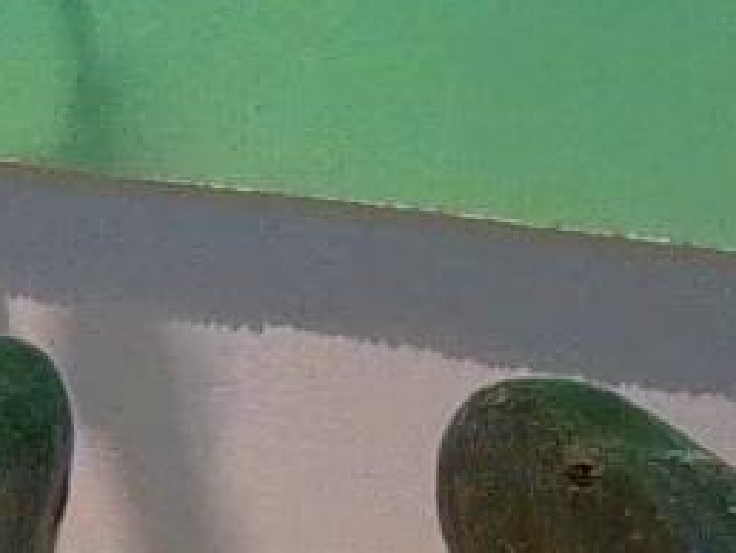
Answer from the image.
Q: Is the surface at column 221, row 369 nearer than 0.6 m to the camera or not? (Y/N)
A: Y
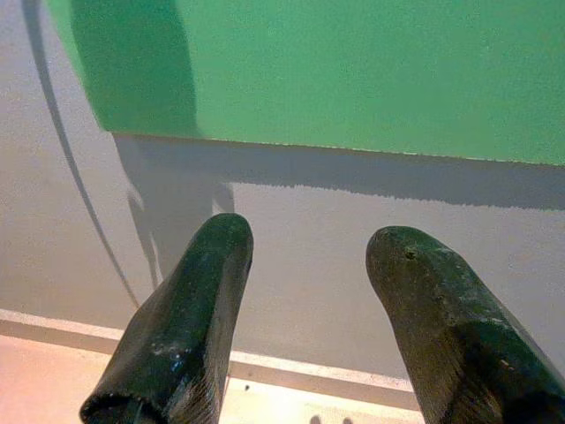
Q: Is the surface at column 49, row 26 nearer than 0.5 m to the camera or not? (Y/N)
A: Y
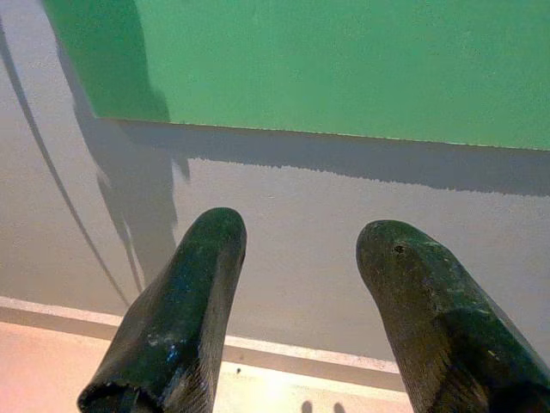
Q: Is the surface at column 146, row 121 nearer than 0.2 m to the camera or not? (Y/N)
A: N
